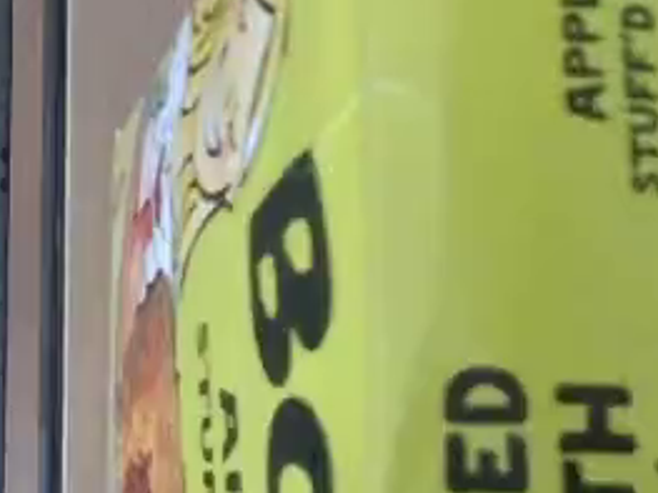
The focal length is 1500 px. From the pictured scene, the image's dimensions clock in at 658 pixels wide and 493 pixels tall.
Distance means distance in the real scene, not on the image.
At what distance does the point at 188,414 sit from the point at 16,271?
757 mm

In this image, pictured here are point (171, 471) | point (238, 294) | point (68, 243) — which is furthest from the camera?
point (68, 243)

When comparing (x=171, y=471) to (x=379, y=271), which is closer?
(x=379, y=271)

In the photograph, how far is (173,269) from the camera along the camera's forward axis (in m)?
0.20

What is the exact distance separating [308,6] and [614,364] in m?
0.04

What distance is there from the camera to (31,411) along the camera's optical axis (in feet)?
2.96

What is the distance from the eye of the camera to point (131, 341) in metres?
0.23

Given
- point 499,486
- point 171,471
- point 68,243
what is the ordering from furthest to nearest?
point 68,243
point 171,471
point 499,486

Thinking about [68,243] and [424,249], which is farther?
[68,243]

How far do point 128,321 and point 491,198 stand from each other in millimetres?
116

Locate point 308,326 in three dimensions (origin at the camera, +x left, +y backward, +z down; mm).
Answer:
(2, -141, 7)

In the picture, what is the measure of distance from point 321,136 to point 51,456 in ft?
0.57

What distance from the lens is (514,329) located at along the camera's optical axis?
0.13m

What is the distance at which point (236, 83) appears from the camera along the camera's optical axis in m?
0.17

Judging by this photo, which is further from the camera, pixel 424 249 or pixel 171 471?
pixel 171 471

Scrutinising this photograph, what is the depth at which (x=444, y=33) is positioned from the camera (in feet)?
0.44

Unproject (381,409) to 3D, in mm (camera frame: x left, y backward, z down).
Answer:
(-4, -127, 13)

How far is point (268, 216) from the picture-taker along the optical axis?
157 millimetres

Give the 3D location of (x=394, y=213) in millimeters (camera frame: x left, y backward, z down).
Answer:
(-6, -131, -3)

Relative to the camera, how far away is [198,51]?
0.20 meters

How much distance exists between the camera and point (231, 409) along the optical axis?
0.17 m
